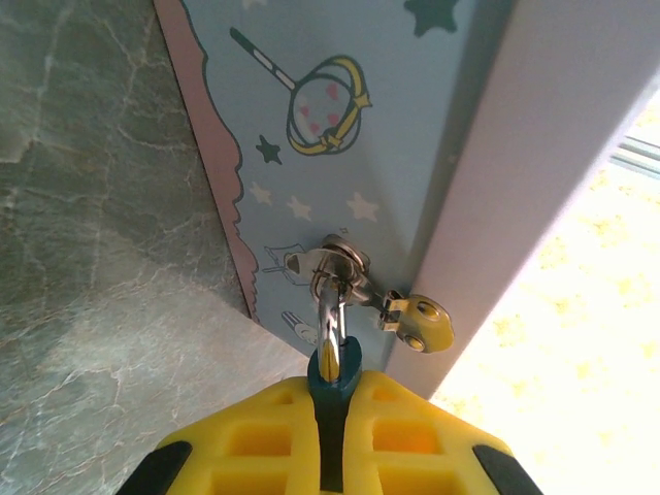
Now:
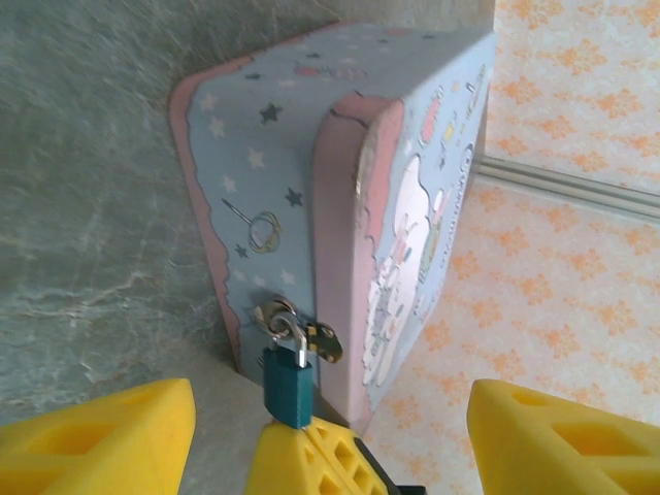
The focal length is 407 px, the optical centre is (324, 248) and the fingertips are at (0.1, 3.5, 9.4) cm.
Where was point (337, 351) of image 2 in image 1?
[439, 339]
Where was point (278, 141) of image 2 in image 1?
out of view
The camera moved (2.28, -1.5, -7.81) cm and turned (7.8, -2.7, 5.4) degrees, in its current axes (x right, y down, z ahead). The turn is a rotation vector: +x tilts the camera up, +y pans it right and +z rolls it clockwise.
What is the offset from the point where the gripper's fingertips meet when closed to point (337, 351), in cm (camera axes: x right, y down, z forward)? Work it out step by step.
Same point in image 1: (439, 339)
Lens distortion: small
With the camera's turn undone = (439, 339) rotated by (-7.8, 2.7, -5.4) degrees = (476, 388)
Shift in x = 476 − 337 = 139 px
Pixels from centre = 476 − 324 = 152 px
Depth = (focal length × move right − pixels from centre × move ahead) ÷ shift = (407 × 2.28 − 152 × (-7.81)) ÷ 139 = (927.96 − (-1187.12)) ÷ 139 = 2115.08 ÷ 139 = 15.2 cm
Right of the camera = (x − centre x) × depth ÷ focal length = (337 − 324) × 15.2 ÷ 407 = 0.5 cm
Down from the camera = (y − centre y) × depth ÷ focal length = (351 − 248) × 15.2 ÷ 407 = 3.8 cm
Offset = (right, down, depth) − fingertips = (0.5, 3.8, 15.2) − (0.1, 3.5, 9.4) = (0.4, 0.3, 5.8) cm
Between the fingers? no
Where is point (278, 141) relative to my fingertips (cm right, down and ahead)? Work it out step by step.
Same point in image 1: out of view, so can't triangulate
Depth ≈ 11.3 cm
Right of the camera = (x − centre x) × depth ÷ focal length = (278 − 324) × 11.3 ÷ 407 = -1.3 cm
Down from the camera = (y − centre y) × depth ÷ focal length = (141 − 248) × 11.3 ÷ 407 = -3.0 cm
Offset = (right, down, depth) − fingertips = (-1.3, -3.0, 11.3) − (0.1, 3.5, 9.4) = (-1.4, -6.5, 1.9) cm
Between the fingers? no
